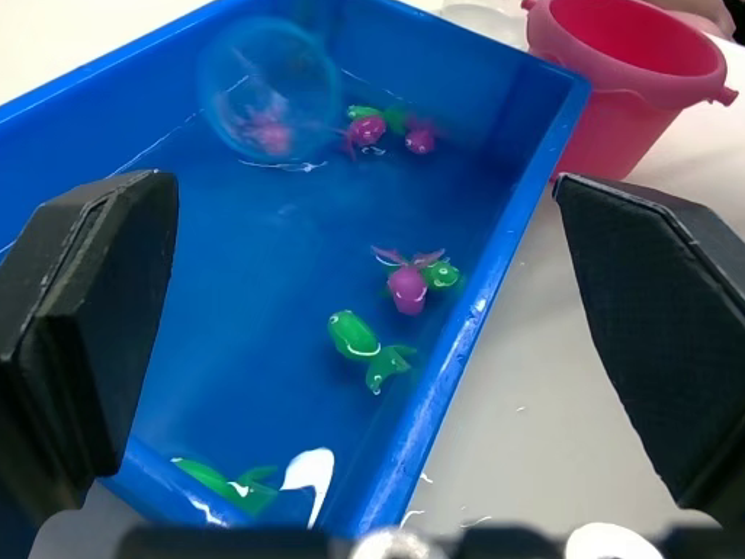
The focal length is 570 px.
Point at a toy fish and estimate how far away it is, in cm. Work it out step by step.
Position in the image: (355, 339)
Opposite edges: (344, 311), (395, 374)
Size in pixels = sqrt((395 - 344)^2 + (374 - 311)^2) = 81 px
True size ≈ 3.3 cm
Distance from the camera = focal length * true size / size in pixels = 570 * 3.3 / 81 = 23.2 cm
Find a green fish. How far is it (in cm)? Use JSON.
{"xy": [244, 494], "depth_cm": 18.6}
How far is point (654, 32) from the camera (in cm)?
37.2
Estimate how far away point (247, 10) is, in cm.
30.9
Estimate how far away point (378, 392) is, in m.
0.222
